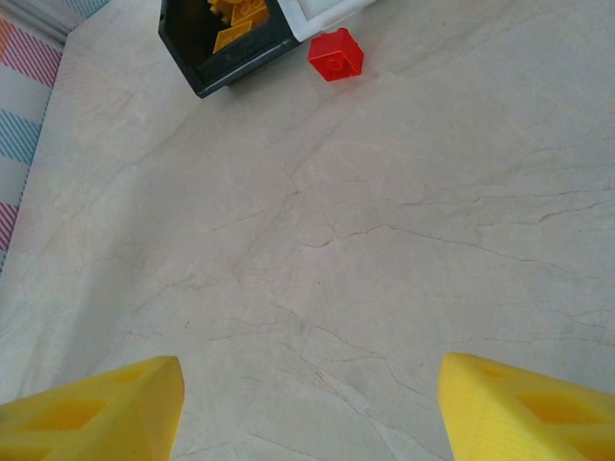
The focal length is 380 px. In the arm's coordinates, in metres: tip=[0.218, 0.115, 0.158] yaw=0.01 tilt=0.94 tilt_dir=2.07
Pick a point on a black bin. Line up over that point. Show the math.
Black bin: pixel (240, 64)
Spot straight below the gripper: (453, 367)
Error right in the picture ≈ -0.139 m
Error up in the picture ≈ 0.255 m
Picture right, in the arm's axes = (cos(yaw), sin(yaw)) = (cos(0.01), sin(0.01)) = (1.000, 0.010)
Picture up, in the arm's axes = (-sin(yaw), cos(yaw)) = (-0.010, 1.000)
Move = error right * picture right + error up * picture up = -0.139 * (1.000, 0.010) + 0.255 * (-0.010, 1.000) = (-0.142, 0.254) m
Goal = tip + move = (0.218, 0.115) + (-0.142, 0.254) = (0.076, 0.369) m
Distance to move = sqrt((-0.142)^2 + 0.254^2) = 0.291 m
Lined up already (within 0.02 m)? 0.291 >= 0.02, so no
